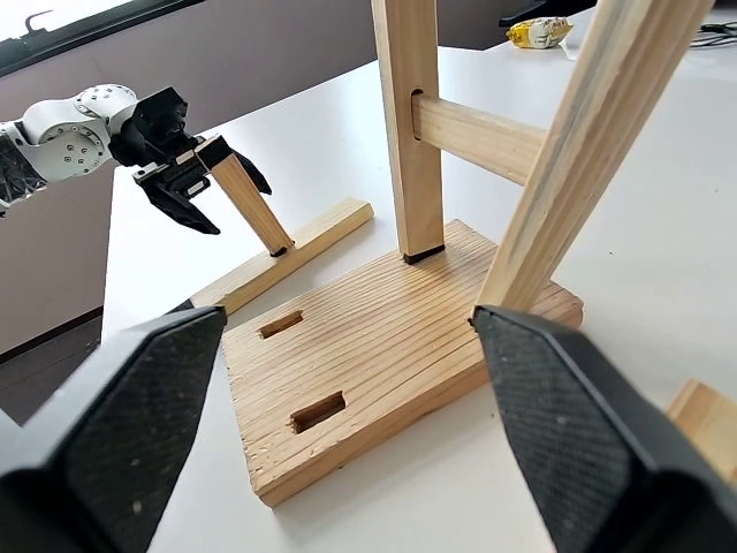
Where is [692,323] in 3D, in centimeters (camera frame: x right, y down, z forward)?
(21.0, 1.7, 22.1)

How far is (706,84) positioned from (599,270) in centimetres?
37.3

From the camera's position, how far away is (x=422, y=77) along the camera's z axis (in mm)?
217

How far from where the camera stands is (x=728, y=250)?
0.821 ft

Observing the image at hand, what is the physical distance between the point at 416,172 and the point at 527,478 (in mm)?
211

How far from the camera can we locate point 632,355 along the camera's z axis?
0.708 feet

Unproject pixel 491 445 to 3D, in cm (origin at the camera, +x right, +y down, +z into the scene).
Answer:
(7.3, 8.4, 19.9)

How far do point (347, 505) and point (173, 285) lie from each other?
1.006 ft

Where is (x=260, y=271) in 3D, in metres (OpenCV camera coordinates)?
(-0.098, -0.024, 0.339)

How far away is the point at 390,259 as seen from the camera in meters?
0.296

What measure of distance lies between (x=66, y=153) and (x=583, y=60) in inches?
16.33

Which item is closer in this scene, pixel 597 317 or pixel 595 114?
pixel 595 114

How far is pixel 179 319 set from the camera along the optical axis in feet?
0.264

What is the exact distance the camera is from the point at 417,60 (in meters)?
0.211

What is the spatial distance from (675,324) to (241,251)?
1.282 ft

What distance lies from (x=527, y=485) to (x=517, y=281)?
127 mm

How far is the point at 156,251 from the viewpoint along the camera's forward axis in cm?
44.7

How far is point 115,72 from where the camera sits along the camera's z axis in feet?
3.300

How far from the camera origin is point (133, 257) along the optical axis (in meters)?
0.449

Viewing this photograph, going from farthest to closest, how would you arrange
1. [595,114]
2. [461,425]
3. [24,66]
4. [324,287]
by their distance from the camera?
[24,66] → [324,287] → [461,425] → [595,114]

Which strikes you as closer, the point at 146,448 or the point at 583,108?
the point at 146,448

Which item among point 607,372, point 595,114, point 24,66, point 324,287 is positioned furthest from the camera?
point 24,66

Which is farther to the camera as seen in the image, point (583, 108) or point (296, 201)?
point (296, 201)
